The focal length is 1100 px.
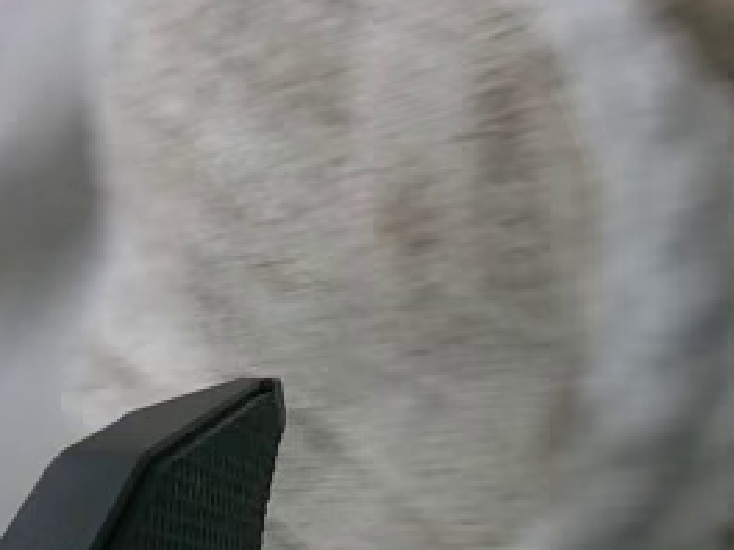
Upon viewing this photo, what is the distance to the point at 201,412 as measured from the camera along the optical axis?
9.0 centimetres

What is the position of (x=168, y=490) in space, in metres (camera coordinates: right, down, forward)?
(-0.013, 0.015, 0.077)

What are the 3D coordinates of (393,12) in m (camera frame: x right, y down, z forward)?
(0.003, -0.028, 0.121)

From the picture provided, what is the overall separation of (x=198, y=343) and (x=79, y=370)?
0.135ft

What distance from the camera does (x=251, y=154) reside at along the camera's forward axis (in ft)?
0.463

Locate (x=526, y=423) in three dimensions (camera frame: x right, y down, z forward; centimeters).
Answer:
(1.5, 1.4, 10.4)

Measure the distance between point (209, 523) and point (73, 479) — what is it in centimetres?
1.2

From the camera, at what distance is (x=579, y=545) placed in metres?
0.093

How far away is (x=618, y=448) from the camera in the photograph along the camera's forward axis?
9.2 cm

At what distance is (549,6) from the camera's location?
0.332ft

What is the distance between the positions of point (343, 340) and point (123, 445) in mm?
48

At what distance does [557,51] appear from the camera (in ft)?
0.329

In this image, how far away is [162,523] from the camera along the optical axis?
76 mm

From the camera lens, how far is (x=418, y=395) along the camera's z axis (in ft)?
0.385

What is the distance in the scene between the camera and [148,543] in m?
0.073

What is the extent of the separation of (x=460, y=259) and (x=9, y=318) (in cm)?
20.8
